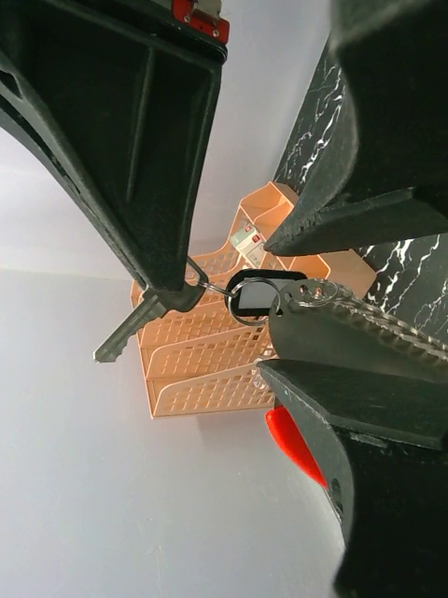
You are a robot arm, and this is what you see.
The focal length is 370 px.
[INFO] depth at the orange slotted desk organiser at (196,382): 22.7 inches.
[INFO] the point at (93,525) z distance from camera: 20.3 inches.
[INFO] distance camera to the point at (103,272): 35.8 inches.
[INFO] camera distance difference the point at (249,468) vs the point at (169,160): 20.3 inches.
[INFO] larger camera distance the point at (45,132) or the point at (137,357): The point at (137,357).
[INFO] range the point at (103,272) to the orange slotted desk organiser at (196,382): 18.4 inches.
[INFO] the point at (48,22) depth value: 4.2 inches.
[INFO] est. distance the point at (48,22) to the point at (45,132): 1.2 inches.
